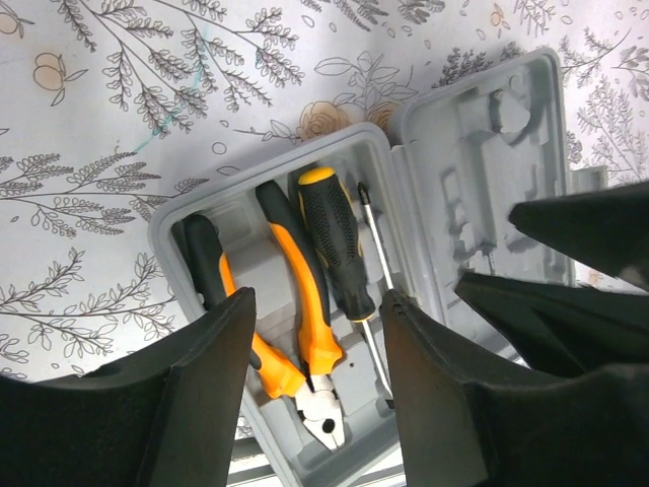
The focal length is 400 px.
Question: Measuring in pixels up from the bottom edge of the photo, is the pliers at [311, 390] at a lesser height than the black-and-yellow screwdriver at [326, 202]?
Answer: Yes.

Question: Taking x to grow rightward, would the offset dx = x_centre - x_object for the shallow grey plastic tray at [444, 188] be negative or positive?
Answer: Negative.

